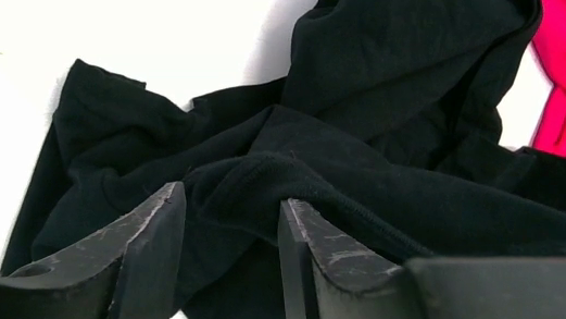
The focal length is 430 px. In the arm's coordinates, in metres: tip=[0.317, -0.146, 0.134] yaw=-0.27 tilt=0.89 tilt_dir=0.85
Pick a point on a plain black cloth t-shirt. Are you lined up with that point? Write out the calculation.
Plain black cloth t-shirt: pixel (379, 127)
Where the gripper would land if it went straight down: (210, 184)
Gap right in the picture ≈ 0.135 m
Gap up in the picture ≈ 0.015 m
Picture right, in the arm's axes = (cos(yaw), sin(yaw)) = (cos(-0.27), sin(-0.27)) = (0.964, -0.267)
Picture up, in the arm's axes = (-sin(yaw), cos(yaw)) = (0.267, 0.964)
Move = gap right × picture right + gap up × picture up = 0.135 × (0.964, -0.267) + 0.015 × (0.267, 0.964) = (0.134, -0.022) m
Goal = tip + move = (0.317, -0.146) + (0.134, -0.022) = (0.451, -0.168) m
Distance to move = √(0.134² + (-0.022)²) = 0.136 m
Lined up (within 0.02 m)? 0.136 ≥ 0.02, so no
